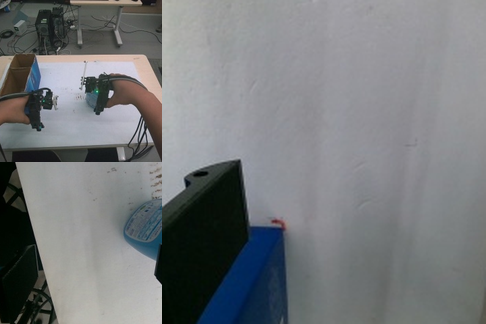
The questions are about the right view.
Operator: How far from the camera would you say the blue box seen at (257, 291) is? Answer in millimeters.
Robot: 186 millimeters.
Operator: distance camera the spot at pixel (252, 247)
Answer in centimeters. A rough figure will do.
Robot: 21 centimeters.
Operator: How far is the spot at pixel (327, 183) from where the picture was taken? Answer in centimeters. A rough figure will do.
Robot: 22 centimeters.
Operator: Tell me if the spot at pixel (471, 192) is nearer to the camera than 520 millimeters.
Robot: Yes.
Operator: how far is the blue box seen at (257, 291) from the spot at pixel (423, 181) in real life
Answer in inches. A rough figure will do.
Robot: 5 inches.
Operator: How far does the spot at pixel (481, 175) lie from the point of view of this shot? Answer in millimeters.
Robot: 208 millimeters.
